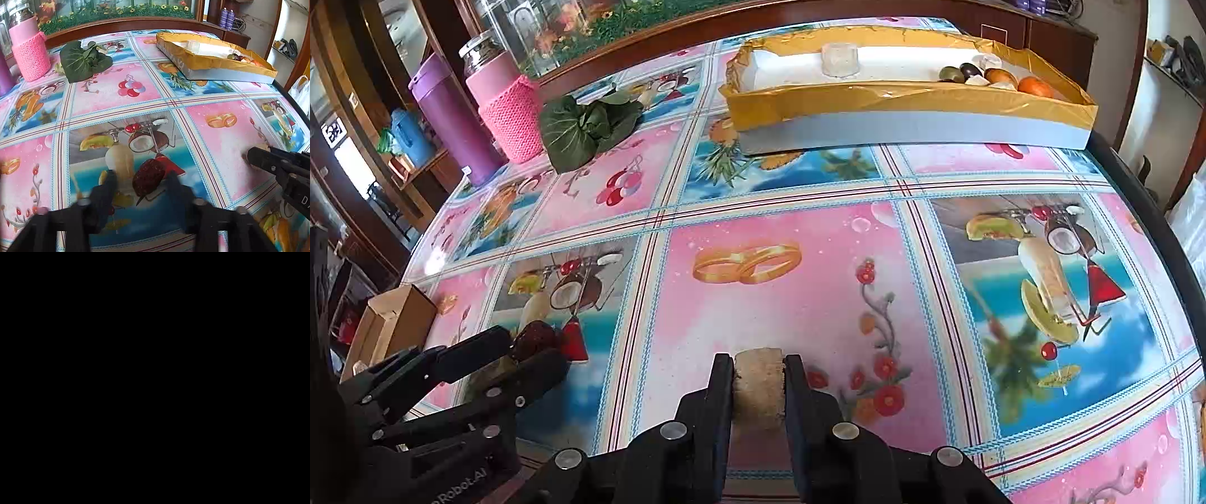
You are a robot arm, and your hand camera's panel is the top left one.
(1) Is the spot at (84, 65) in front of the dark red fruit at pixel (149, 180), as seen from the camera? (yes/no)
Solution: No
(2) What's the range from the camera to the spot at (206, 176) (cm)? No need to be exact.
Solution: 13 cm
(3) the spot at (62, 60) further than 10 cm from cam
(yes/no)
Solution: Yes
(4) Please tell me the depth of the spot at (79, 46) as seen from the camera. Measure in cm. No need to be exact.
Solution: 21 cm
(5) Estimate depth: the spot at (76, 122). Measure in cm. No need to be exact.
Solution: 16 cm
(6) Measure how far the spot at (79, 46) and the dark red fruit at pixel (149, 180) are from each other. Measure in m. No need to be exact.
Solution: 0.25 m
